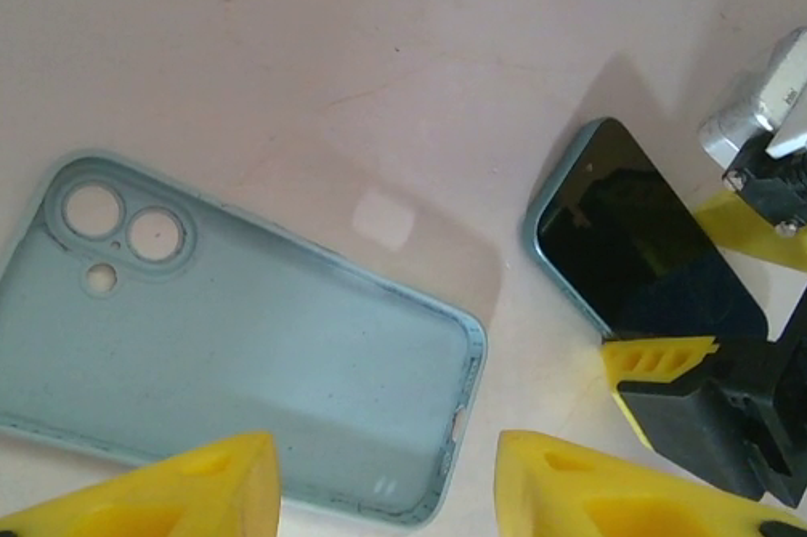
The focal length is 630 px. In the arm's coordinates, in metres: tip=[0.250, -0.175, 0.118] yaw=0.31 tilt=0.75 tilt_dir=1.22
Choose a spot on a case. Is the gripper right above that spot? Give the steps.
Case: pixel (223, 342)
Spot straight below the gripper: (210, 386)
Error right in the picture ≈ 0.004 m
Error up in the picture ≈ 0.012 m
Picture right, in the arm's axes = (cos(yaw), sin(yaw)) = (cos(0.31), sin(0.31)) = (0.952, 0.305)
Picture up, in the arm's axes = (-sin(yaw), cos(yaw)) = (-0.305, 0.952)
Move = error right × picture right + error up × picture up = 0.004 × (0.952, 0.305) + 0.012 × (-0.305, 0.952) = (0.000, 0.013) m
Goal = tip + move = (0.250, -0.175) + (0.000, 0.013) = (0.250, -0.162) m
Distance to move = √(0.000² + 0.013²) = 0.013 m
Lined up (within 0.02 m)? 0.013 < 0.02, so yes
